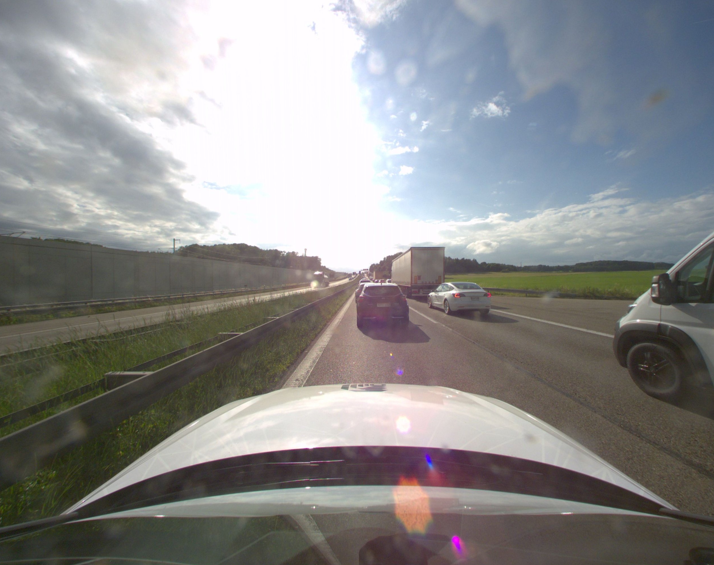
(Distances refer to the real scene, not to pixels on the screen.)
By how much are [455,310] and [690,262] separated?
28.5 feet

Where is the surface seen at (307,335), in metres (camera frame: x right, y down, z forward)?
(-1.32, 1.41, 7.45)

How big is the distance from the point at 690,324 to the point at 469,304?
8.28m

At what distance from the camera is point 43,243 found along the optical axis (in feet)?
70.8

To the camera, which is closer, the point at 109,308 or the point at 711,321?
the point at 711,321

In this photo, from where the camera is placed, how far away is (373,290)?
8.88m

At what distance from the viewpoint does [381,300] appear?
874 centimetres

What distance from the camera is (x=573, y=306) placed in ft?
48.6

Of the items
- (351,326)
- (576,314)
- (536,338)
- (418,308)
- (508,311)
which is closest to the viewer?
(536,338)

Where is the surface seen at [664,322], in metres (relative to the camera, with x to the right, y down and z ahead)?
(3.77, 0.48, 3.32)

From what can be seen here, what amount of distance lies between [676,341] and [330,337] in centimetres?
624

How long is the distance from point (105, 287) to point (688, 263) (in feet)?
120

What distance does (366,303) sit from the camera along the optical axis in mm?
8898

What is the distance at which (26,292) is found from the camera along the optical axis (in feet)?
67.1

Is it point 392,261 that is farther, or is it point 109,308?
point 392,261

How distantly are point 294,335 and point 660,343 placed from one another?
602 cm

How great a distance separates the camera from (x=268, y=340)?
4.95m

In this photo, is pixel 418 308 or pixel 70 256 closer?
pixel 418 308

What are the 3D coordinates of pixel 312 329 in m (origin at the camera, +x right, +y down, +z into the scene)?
(-1.35, 1.43, 8.50)

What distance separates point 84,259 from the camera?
974 inches

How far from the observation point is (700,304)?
297 cm

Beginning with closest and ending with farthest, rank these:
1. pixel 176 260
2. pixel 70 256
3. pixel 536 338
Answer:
pixel 536 338 < pixel 70 256 < pixel 176 260

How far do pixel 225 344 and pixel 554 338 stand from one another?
7421 millimetres
